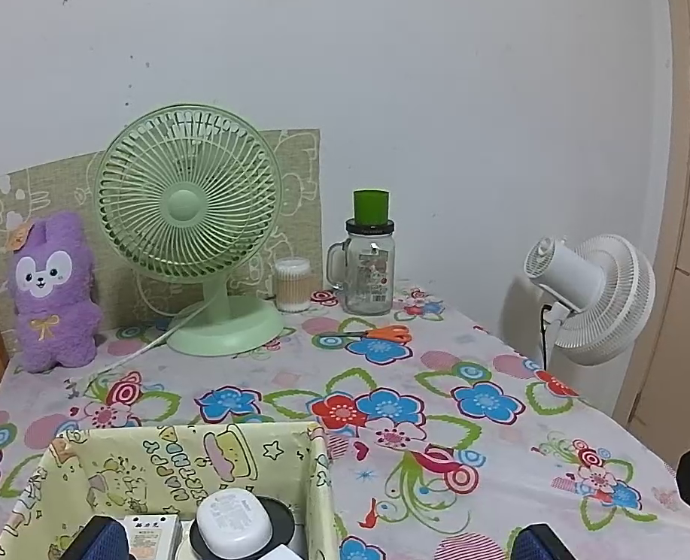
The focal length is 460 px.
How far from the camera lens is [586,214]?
3.447 ft

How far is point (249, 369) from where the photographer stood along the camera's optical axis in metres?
0.554

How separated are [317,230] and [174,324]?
0.290 m

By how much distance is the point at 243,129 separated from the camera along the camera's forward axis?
1.596 ft

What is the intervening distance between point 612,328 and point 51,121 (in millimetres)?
1013

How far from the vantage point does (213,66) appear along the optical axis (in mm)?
641

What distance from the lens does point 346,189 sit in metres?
0.793

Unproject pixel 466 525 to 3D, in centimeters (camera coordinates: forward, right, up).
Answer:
(32.0, 10.1, -19.0)

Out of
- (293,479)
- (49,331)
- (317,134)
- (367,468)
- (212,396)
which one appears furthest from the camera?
(317,134)

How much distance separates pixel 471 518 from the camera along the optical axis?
328 mm

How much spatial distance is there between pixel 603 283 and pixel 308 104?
653mm

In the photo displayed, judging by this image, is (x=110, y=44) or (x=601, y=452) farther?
(x=110, y=44)

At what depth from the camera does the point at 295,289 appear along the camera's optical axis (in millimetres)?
723

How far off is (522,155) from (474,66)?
0.724 feet

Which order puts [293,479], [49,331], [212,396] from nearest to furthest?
1. [293,479]
2. [212,396]
3. [49,331]

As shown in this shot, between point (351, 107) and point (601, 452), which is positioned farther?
point (351, 107)

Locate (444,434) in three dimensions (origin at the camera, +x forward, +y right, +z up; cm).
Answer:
(43.5, 10.1, -15.0)

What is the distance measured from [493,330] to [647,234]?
0.637m

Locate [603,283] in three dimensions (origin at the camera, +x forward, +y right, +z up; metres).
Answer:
(0.846, 0.525, 0.020)

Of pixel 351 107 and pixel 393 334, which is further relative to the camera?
pixel 351 107

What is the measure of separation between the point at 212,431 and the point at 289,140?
548 millimetres

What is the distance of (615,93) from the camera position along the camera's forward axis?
0.975 m

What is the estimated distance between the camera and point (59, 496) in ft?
0.809
